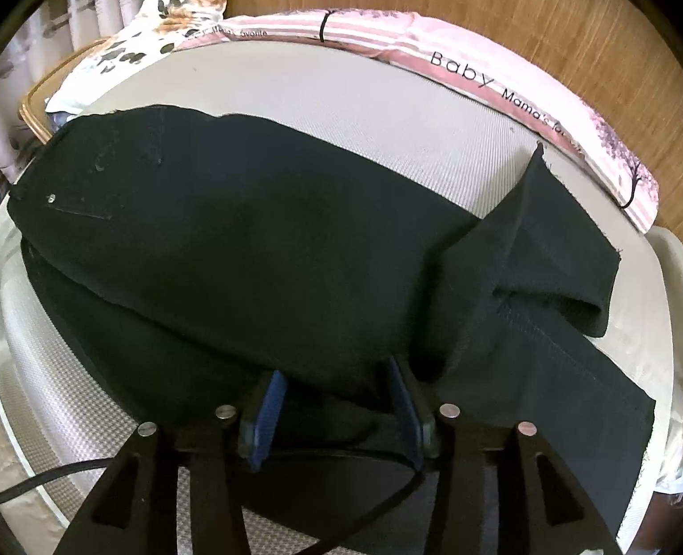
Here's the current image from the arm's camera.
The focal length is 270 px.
camera to the surface at (151, 228) distance pls
Answer in a sentence.
Answer: Looking through the camera, the surface at (151, 228) is about 13.6 cm away.
Could you estimate how far the surface at (351, 345) is from the camera? Answer in a sentence.
Answer: The distance between the lens and the surface at (351, 345) is 11.8 cm.
Where along the depth axis is the surface at (197, 310), counting from the camera? Answer in a sentence.
Answer: From the lens, the surface at (197, 310) is about 11.9 cm away.
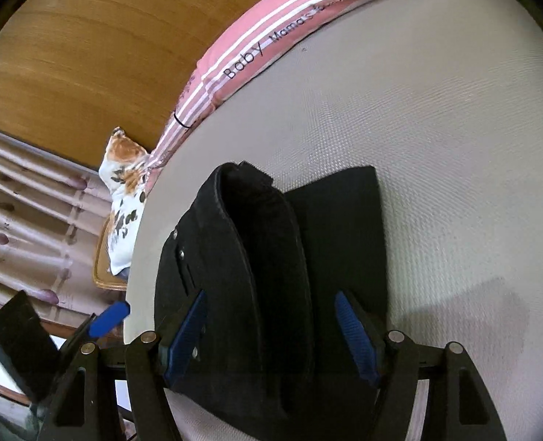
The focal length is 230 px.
camera to the surface at (368, 131) distance pls
Answer in a sentence.
Answer: Looking through the camera, the surface at (368, 131) is about 15.4 cm away.
Could you estimate how far the surface at (326, 59) is from the camera? Answer in a sentence.
Answer: The distance between the lens and the surface at (326, 59) is 22.7 cm.
Where along the depth axis is the surface at (193, 410), counting from the camera? Answer in a sentence.
Answer: From the lens, the surface at (193, 410) is about 17.8 cm away.
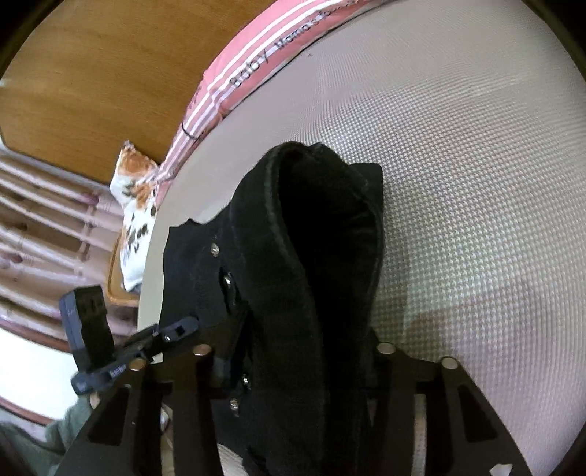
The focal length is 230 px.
camera to the surface at (244, 146) distance pls
Answer in a sentence.
Answer: Looking through the camera, the surface at (244, 146) is about 29.0 cm away.
Could you estimate how far the surface at (131, 205) is from the camera? Answer in a sentence.
Answer: The distance between the lens and the surface at (131, 205) is 86.2 cm.
Where along the depth axis is the surface at (246, 114), counting from the camera? Answer in a sentence.
Answer: From the lens, the surface at (246, 114) is about 33.0 cm away.
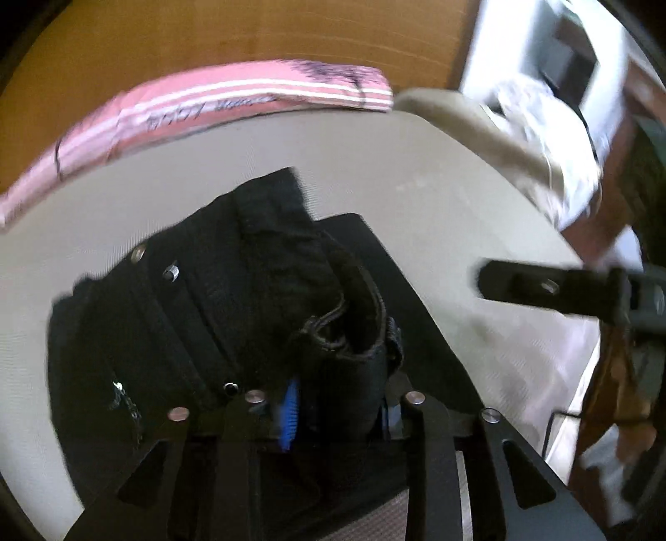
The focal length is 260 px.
camera to the surface at (413, 237) distance pls
Answer in a sentence.
Answer: Looking through the camera, the surface at (413, 237) is about 23.5 cm away.
Could you estimate how far the surface at (291, 130) is from the camera? Answer in a sentence.
Answer: The distance between the lens and the surface at (291, 130) is 34.6 cm.
Where along the depth axis is the surface at (502, 204), counting from the camera? Answer in a sentence.
Answer: From the lens, the surface at (502, 204) is about 32.2 cm away.
